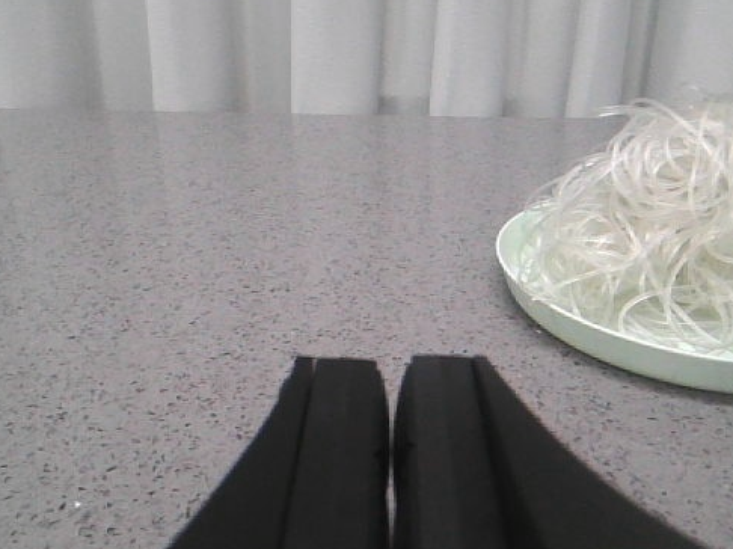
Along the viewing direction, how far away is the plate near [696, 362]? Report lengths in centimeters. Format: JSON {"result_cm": 26.8}
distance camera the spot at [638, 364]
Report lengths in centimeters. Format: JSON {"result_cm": 28.2}
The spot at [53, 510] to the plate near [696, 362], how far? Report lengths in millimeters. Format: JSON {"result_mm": 219}
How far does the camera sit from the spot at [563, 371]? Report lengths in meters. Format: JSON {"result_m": 0.293}
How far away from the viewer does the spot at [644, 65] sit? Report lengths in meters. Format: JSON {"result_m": 0.700}
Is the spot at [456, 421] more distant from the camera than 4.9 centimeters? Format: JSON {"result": true}
